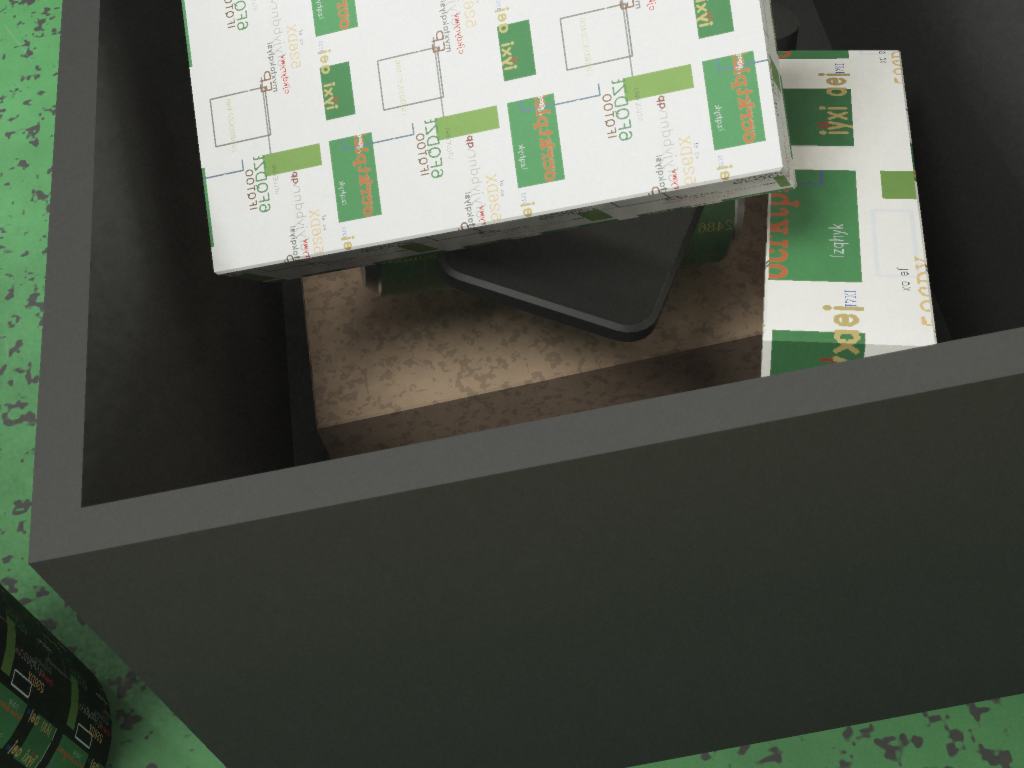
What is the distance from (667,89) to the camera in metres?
0.365

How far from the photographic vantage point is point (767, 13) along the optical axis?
376 mm

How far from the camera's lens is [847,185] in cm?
42.8

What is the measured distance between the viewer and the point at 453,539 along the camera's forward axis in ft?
1.029

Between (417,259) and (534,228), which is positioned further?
(417,259)

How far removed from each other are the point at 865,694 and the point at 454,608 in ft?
0.571

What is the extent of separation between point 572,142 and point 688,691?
0.573 feet

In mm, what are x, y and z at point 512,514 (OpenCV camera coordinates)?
(0, 30, 308)

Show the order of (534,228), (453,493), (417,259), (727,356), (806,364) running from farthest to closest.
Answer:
(727,356) > (417,259) > (534,228) > (806,364) > (453,493)

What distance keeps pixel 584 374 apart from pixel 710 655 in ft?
0.413

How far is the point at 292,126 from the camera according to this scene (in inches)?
15.76

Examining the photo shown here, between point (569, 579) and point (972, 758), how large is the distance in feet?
0.669

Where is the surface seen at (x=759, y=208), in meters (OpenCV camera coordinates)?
(0.095, -0.068, 0.515)

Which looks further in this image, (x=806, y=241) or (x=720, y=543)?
(x=806, y=241)

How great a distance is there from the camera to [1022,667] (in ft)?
1.470

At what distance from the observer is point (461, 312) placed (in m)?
0.505

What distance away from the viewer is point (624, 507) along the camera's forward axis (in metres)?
0.313

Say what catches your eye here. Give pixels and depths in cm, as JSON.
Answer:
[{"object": "box", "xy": [845, 218], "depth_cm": 41.3}]
